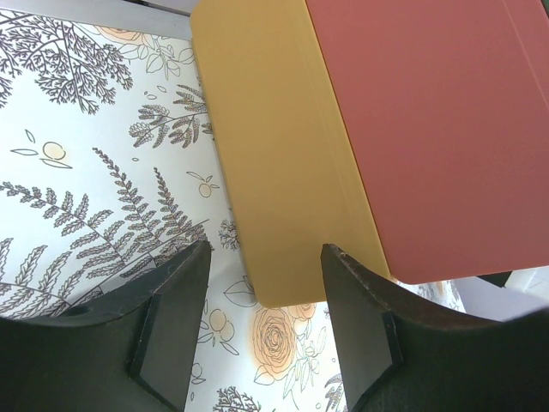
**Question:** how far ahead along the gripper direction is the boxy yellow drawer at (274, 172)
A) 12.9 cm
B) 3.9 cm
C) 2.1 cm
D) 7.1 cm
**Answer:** B)

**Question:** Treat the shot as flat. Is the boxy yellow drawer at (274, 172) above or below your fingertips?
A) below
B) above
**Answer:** B)

